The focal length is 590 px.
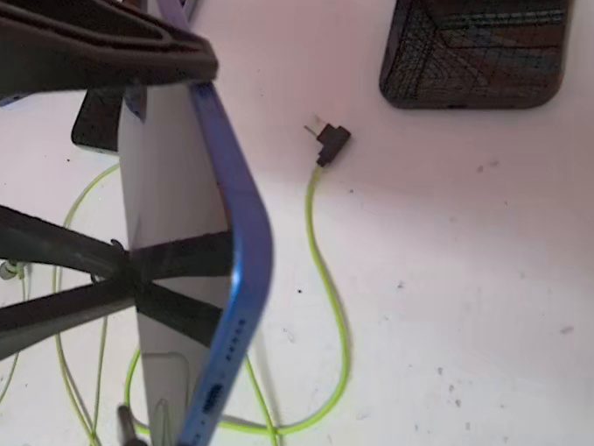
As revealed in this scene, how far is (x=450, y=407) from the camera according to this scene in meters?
0.25

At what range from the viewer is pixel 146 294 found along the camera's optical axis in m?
0.18

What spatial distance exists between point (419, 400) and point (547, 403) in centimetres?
4.2

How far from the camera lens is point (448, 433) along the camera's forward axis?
0.24 meters

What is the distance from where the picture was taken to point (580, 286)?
0.24m

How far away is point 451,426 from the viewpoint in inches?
9.63

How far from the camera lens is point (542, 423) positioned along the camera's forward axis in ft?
0.77

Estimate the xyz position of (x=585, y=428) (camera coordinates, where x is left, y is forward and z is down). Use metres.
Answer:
(-0.088, 0.229, 0.059)

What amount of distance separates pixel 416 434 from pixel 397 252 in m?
0.07

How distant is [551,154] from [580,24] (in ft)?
0.18

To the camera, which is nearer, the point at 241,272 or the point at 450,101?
the point at 241,272

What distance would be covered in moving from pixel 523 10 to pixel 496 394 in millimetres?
148

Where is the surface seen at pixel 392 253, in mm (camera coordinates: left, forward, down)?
(-37, 273, 11)

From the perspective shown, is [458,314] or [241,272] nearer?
[241,272]

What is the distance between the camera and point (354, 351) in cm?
26.8

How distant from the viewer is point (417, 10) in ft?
0.98

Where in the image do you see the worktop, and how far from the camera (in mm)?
(522,350), 242 mm

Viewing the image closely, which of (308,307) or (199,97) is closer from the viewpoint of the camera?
(199,97)
